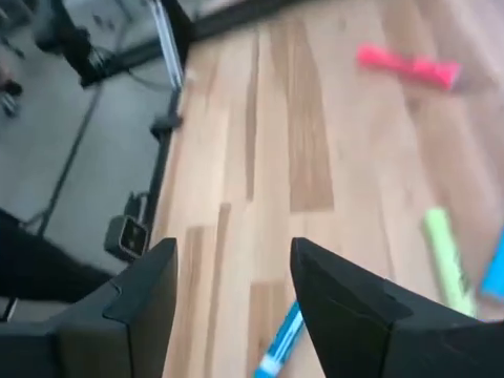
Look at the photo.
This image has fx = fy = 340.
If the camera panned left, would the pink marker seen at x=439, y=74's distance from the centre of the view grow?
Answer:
Yes
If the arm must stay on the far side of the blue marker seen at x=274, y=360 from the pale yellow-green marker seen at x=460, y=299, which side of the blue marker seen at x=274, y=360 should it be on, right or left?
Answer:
Left
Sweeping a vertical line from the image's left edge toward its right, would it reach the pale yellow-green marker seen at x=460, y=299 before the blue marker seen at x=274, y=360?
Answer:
No
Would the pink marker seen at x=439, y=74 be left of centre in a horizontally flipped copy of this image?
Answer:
Yes
